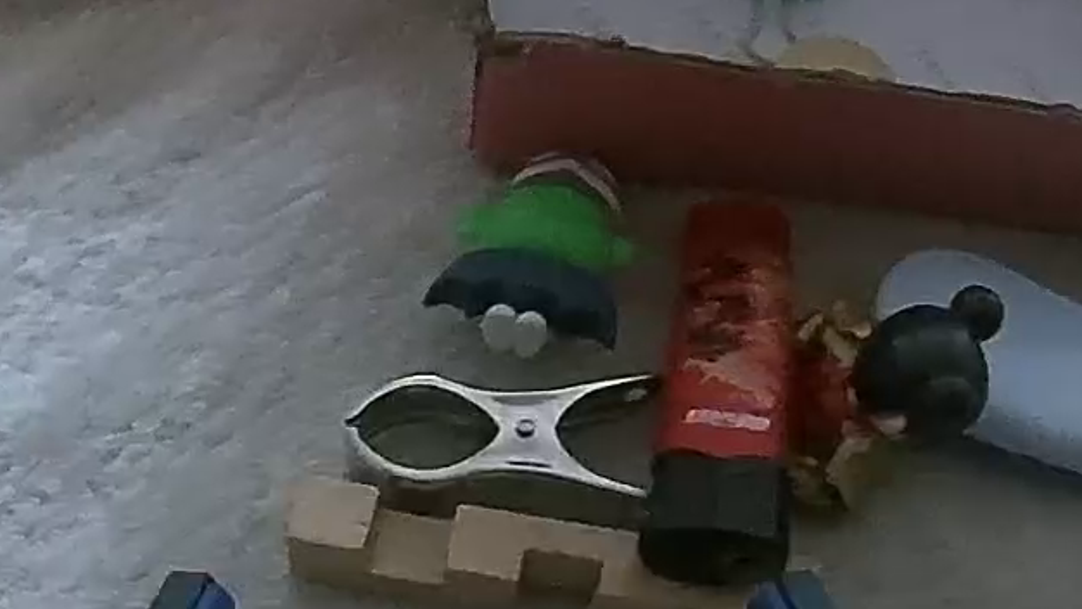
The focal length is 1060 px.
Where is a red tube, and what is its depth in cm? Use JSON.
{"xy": [723, 395], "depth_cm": 15.3}
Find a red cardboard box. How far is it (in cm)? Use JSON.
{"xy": [896, 153], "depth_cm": 18.4}
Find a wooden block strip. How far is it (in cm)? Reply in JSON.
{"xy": [498, 551], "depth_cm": 14.4}
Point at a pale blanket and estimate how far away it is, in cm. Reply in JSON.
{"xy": [49, 265], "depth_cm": 18.4}
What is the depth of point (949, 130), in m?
0.17
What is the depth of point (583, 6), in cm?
21.9
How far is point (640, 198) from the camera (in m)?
0.20
